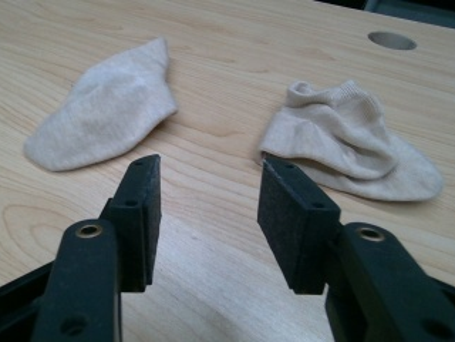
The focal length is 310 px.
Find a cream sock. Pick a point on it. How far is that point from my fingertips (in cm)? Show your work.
Where the fingertips would meet: pixel (210, 188), depth ~ 11.2 cm
Cream sock: pixel (327, 131), depth ~ 19.1 cm
Forward = object depth - fingertip depth = 19.1 - 11.2 = 7.9 cm
Right of the fingertips ~ 7.9 cm
Down from the fingertips ~ -3.1 cm
Straight-line distance = sqrt(forward**2 + right**2 + down**2) = sqrt(7.9**2 + 7.9**2 + (-3.1)**2) = 11.6 cm
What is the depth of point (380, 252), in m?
0.062
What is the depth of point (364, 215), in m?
0.167
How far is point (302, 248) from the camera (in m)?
0.075
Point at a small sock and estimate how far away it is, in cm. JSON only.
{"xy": [120, 101], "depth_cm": 19.7}
